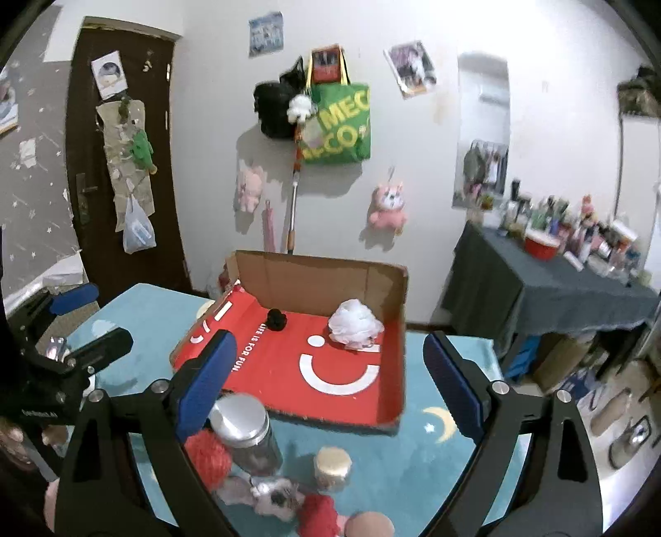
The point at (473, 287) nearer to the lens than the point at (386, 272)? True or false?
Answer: False
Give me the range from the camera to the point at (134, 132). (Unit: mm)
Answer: ~996 millimeters
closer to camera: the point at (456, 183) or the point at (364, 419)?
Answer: The point at (364, 419)
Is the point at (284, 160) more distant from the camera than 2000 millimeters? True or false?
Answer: False
